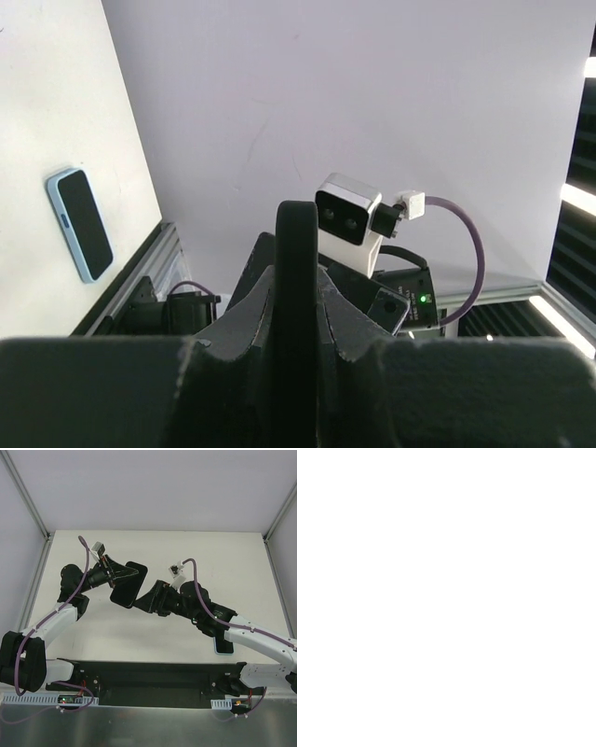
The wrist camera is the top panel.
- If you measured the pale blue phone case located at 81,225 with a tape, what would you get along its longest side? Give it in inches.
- Around 5.9 inches long.
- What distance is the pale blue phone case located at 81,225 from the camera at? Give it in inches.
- 18.9 inches.
